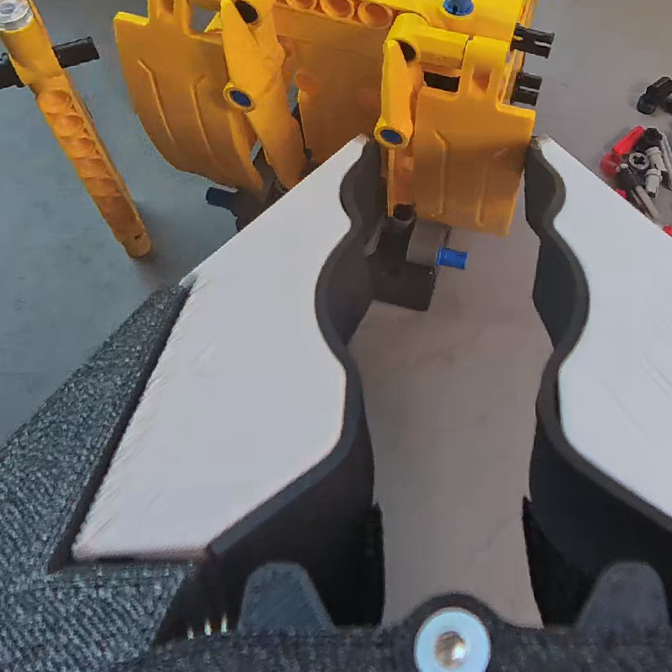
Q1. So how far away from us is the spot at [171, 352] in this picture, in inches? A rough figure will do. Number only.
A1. 4

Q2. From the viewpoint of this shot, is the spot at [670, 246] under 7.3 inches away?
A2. yes

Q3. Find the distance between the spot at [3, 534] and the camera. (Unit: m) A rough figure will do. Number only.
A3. 0.07

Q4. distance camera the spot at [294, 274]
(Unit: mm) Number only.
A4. 98

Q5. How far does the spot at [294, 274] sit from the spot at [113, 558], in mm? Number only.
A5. 41

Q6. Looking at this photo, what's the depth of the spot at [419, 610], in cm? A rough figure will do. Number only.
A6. 16

